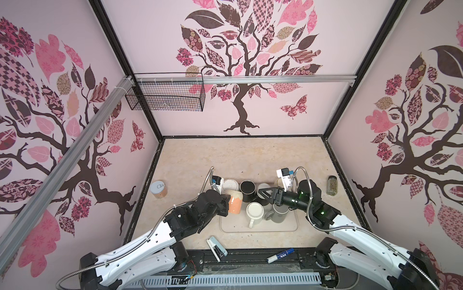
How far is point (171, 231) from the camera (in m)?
0.48
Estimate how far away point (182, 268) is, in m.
0.72
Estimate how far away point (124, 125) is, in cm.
87.6
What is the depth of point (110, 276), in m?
0.41
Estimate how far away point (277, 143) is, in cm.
120.0
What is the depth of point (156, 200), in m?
0.93
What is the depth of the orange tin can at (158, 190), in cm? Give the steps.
Endpoints: (158, 180), (158, 199)
Actual size ≈ 10.0 cm
Size in the image = 199 − 180 = 19 px
Focal length ≈ 170 px
Depth = focal length × actual size ÷ size in the image = 170 × 10.0 ÷ 19 = 89.5 cm
